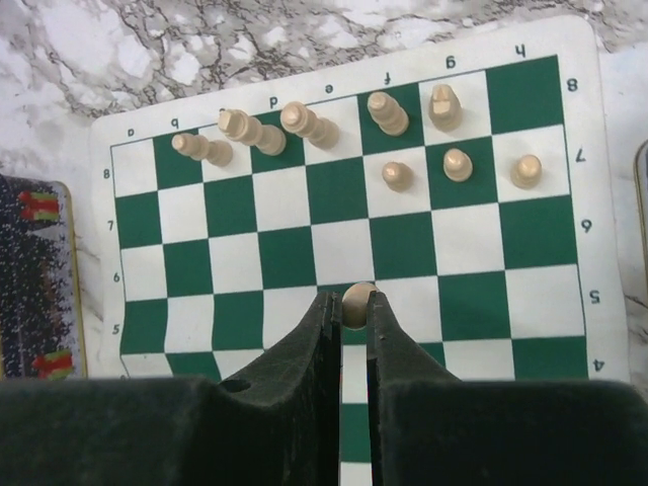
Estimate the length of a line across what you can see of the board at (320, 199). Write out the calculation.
Physical span ≈ 33.5 cm
Edges: (94, 199), (611, 199)
Span in the image = 611 − 94 = 517 px
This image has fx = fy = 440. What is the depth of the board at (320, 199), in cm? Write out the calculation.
Depth = focal length × physical span ÷ span in the image = 440 × 33.5 ÷ 517 = 28.5 cm
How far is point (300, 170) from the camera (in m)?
0.27
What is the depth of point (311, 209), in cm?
27.0
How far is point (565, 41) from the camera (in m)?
0.23
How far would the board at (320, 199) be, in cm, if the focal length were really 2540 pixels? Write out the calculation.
Depth = focal length × physical span ÷ span in the image = 2540 × 33.5 ÷ 517 = 164.6 cm
